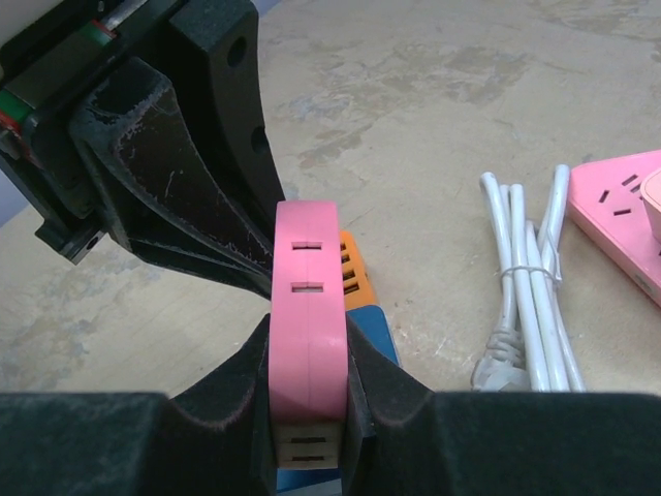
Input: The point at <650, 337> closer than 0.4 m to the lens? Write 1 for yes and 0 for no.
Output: 1
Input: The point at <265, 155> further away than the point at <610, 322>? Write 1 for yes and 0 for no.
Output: 0
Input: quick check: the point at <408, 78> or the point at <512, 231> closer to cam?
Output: That would be the point at <512, 231>.
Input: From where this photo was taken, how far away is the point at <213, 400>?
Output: It's about 0.079 m away.
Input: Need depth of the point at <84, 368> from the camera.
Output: Roughly 0.310 m from the viewpoint.
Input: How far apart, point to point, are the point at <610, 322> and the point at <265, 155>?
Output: 0.201 m
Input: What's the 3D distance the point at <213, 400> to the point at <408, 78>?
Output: Straight line: 0.407 m.
